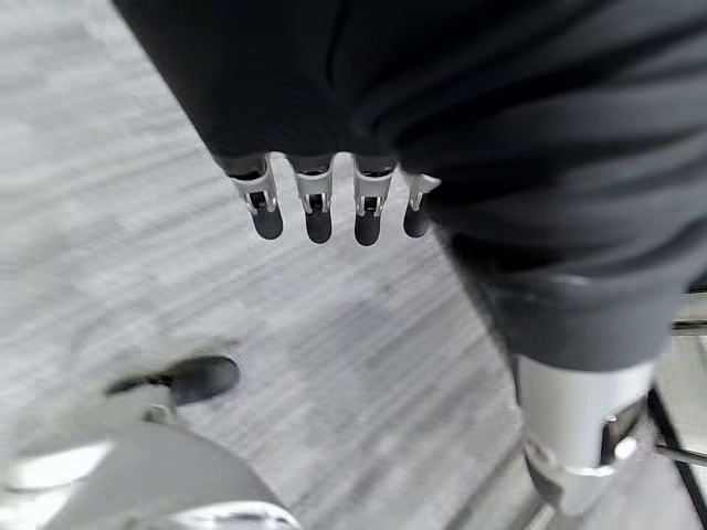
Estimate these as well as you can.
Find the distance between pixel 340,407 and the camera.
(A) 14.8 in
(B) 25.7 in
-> B
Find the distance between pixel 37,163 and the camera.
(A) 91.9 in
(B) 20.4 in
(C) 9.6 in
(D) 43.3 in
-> B
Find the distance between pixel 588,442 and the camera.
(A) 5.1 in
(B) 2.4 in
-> B
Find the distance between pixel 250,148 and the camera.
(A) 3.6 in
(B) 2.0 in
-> A
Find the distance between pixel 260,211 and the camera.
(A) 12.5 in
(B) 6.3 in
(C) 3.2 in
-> B
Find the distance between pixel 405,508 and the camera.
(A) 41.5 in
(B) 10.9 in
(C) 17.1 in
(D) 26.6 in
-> D
